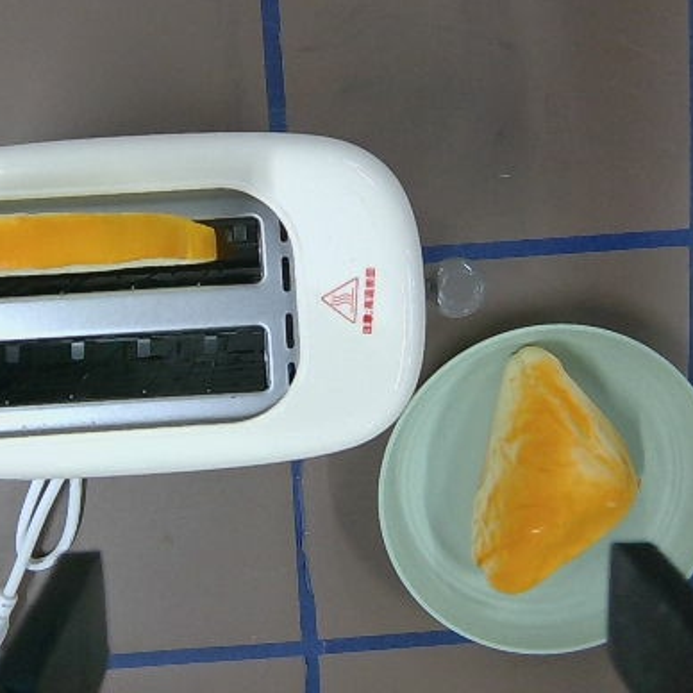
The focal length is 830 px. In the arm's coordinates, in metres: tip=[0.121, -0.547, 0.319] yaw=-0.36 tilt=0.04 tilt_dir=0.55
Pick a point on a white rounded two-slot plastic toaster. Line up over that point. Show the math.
White rounded two-slot plastic toaster: pixel (272, 352)
Where the gripper would land: (312, 383)
Gap right in the image ≈ -0.015 m
Gap up in the image ≈ 0.011 m
Image right, in the arm's axes = (cos(yaw), sin(yaw)) = (cos(-0.36), sin(-0.36)) = (0.936, -0.352)
Image up, in the arm's axes = (-sin(yaw), cos(yaw)) = (0.352, 0.936)
Move = gap right × image right + gap up × image up = -0.015 × (0.936, -0.352) + 0.011 × (0.352, 0.936) = (-0.010, 0.016) m
New position = tip + move = (0.121, -0.547) + (-0.010, 0.016) = (0.111, -0.531) m
Distance to move = √((-0.010)² + 0.016²) = 0.019 m
Lined up already (within 0.02 m)? 0.019 < 0.02, so yes
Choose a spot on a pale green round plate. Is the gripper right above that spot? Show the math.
Pale green round plate: pixel (434, 456)
Where the gripper would land: (312, 383)
Gap right in the image ≈ 0.078 m
Gap up in the image ≈ -0.085 m
Image right, in the arm's axes = (cos(yaw), sin(yaw)) = (cos(-0.36), sin(-0.36)) = (0.936, -0.352)
Image up, in the arm's axes = (-sin(yaw), cos(yaw)) = (0.352, 0.936)
Move = gap right × image right + gap up × image up = 0.078 × (0.936, -0.352) + (-0.085) × (0.352, 0.936) = (0.043, -0.107) m
New position = tip + move = (0.121, -0.547) + (0.043, -0.107) = (0.164, -0.654) m
Distance to move = √(0.043² + (-0.107)²) = 0.115 m
Lined up (within 0.02 m)? 0.115 ≥ 0.02, so no
